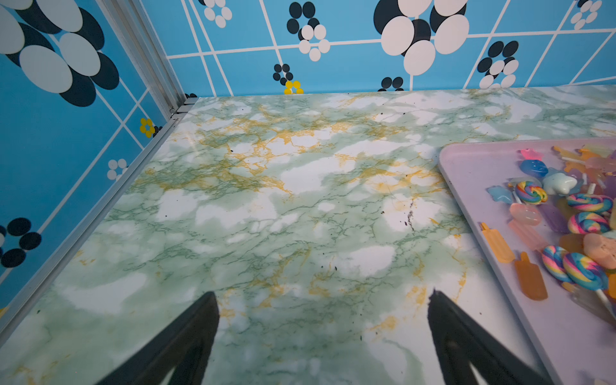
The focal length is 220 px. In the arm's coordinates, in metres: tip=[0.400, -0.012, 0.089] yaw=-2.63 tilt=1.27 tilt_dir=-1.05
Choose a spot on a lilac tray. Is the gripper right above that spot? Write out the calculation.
Lilac tray: at (574, 340)
Spot straight below the gripper: (322, 346)
Error right in the image: about 0.172 m
Error up in the image: about 0.001 m
Image right, in the arm's axes = (cos(yaw), sin(yaw)) = (cos(-2.63), sin(-2.63)) = (-0.872, -0.490)
Image up, in the arm's axes = (-sin(yaw), cos(yaw)) = (0.490, -0.872)
Move = error right * image right + error up * image up = 0.172 * (-0.872, -0.490) + 0.001 * (0.490, -0.872) = (-0.149, -0.085) m
Target = tip + move = (0.400, -0.012) + (-0.149, -0.085) = (0.251, -0.097) m
Distance to move = sqrt((-0.149)^2 + (-0.085)^2) = 0.172 m
Lined up (within 0.02 m)? 0.172 >= 0.02, so no
